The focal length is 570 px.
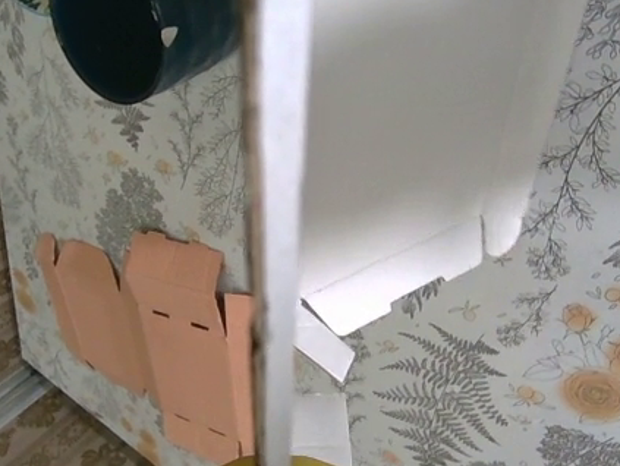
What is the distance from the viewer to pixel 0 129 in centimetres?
57.2

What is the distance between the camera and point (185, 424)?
61.0 centimetres

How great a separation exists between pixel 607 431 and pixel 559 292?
0.349 feet

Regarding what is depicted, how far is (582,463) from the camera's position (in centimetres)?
39.4

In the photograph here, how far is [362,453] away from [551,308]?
0.795ft

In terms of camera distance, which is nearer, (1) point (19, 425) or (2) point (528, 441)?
(2) point (528, 441)

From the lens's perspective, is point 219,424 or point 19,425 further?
point 19,425

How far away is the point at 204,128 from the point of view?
0.431 metres

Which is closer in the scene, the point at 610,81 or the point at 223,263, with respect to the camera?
the point at 610,81

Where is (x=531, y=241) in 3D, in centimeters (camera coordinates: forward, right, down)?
(34.2, 12.8, 0.5)

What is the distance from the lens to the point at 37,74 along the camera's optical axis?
0.502 m

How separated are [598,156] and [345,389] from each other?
0.903 ft

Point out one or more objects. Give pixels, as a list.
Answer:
- panel (414,65)

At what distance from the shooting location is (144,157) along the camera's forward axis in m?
0.480

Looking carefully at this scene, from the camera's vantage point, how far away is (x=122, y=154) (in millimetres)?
493

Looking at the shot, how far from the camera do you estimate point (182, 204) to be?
48.3cm

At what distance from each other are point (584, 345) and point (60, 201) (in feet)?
1.604

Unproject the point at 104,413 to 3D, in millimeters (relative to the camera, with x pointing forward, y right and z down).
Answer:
(763, -285, 252)
